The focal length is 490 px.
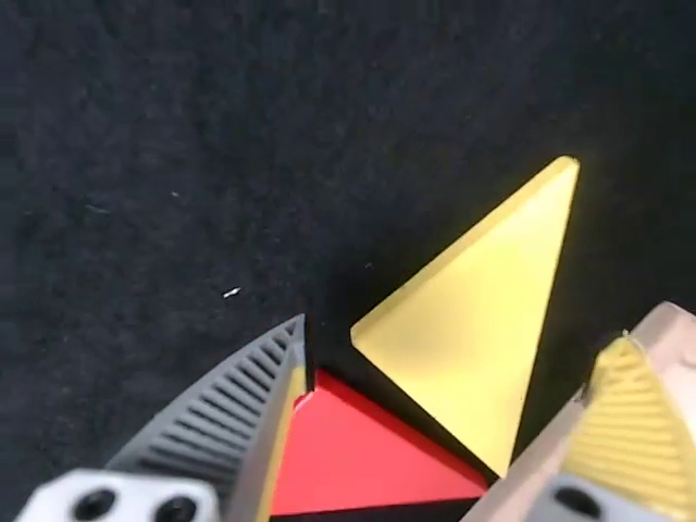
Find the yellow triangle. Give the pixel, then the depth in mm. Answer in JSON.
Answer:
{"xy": [479, 327], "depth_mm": 131}

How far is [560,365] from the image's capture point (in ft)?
0.459

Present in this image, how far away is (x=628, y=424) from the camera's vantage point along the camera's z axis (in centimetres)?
8.5

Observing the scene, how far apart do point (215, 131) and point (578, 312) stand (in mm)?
103

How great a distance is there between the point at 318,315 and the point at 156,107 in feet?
0.209

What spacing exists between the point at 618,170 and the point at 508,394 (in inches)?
2.67

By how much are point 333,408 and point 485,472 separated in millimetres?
57

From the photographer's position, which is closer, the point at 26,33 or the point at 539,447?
the point at 26,33

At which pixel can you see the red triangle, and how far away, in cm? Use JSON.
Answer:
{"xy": [359, 458], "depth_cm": 14.8}

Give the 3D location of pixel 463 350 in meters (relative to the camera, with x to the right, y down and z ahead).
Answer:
(0.034, 0.026, 0.134)

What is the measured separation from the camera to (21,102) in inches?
4.20

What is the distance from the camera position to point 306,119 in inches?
4.31

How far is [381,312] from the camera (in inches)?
5.04

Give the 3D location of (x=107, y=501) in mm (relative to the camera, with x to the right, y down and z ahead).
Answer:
(-33, 36, 71)

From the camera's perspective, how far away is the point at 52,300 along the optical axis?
0.418 ft

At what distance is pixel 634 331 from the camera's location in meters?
0.136

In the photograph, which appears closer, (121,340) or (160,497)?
(160,497)

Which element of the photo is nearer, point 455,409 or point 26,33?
point 26,33

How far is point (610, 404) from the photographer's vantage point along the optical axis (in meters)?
0.090
